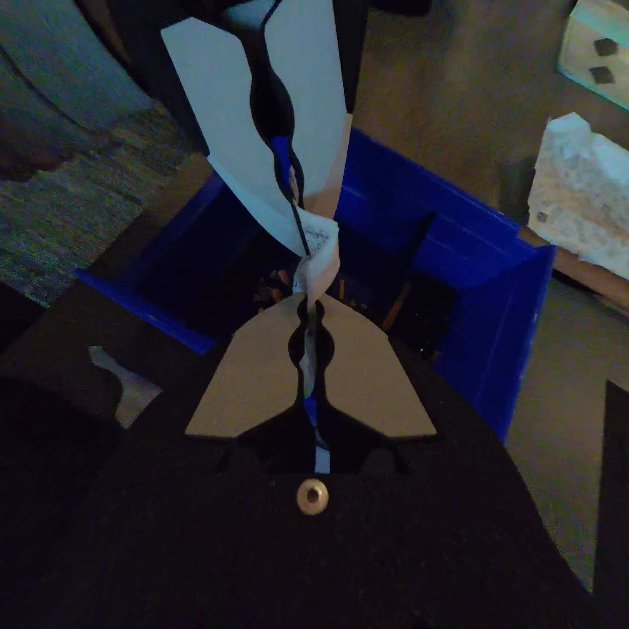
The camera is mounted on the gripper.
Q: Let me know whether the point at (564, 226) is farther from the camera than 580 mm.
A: no
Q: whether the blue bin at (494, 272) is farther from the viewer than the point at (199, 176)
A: no
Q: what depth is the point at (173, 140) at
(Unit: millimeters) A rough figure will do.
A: Roughly 1130 mm.
